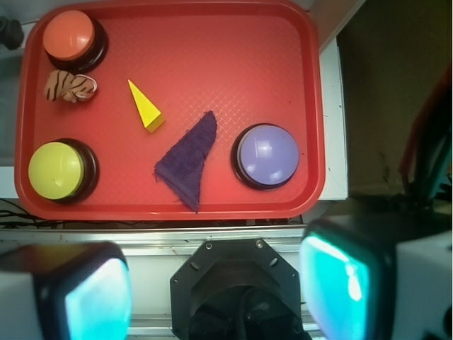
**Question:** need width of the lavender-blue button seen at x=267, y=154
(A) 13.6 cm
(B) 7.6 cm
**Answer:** B

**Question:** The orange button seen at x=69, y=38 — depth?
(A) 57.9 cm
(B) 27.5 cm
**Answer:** B

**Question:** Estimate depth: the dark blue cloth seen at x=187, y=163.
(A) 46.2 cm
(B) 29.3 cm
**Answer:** B

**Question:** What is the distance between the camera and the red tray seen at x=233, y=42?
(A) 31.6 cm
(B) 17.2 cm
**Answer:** A

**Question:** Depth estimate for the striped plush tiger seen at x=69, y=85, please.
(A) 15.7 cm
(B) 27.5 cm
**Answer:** B

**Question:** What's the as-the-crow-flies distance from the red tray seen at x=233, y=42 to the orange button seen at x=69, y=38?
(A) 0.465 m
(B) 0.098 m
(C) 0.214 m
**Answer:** C

